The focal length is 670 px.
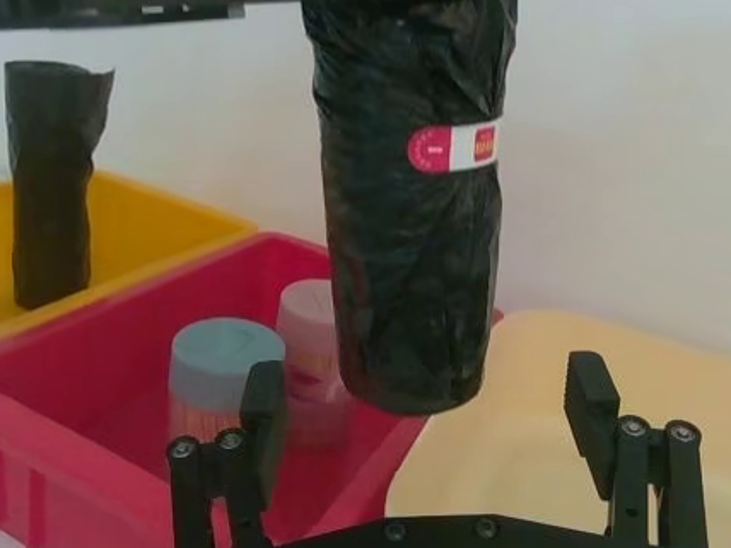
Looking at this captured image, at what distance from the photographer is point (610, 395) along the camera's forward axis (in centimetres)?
15.7

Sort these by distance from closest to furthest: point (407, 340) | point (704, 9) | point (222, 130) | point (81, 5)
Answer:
point (81, 5)
point (407, 340)
point (704, 9)
point (222, 130)

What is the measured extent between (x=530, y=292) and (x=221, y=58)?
29.3 centimetres

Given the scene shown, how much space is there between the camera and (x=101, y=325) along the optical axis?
33.9 centimetres

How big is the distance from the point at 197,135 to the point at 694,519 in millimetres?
491

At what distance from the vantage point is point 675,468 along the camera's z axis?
140 millimetres

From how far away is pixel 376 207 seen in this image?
0.153m

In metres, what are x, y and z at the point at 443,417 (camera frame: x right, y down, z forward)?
(0.035, 0.064, 0.308)

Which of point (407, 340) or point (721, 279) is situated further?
point (721, 279)

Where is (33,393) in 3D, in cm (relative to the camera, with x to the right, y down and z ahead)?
(-15.0, 5.3, 31.3)

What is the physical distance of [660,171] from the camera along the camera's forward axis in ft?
1.334

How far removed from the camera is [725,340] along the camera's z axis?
0.424 meters

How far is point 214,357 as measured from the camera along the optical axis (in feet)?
0.955

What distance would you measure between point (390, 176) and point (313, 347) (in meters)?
0.205

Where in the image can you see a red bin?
[72,413]

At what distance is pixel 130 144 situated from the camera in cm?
57.9

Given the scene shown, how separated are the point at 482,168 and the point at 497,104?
1.5cm

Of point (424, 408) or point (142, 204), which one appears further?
point (142, 204)

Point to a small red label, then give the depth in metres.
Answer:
(455, 145), 0.146 metres
